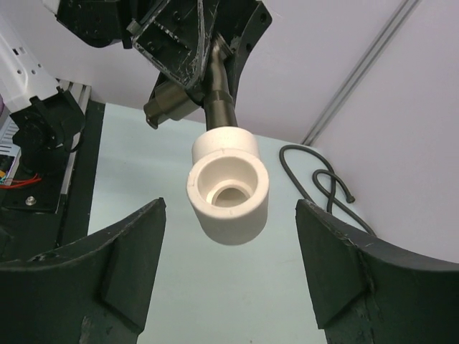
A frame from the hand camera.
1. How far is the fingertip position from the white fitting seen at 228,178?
1.0in
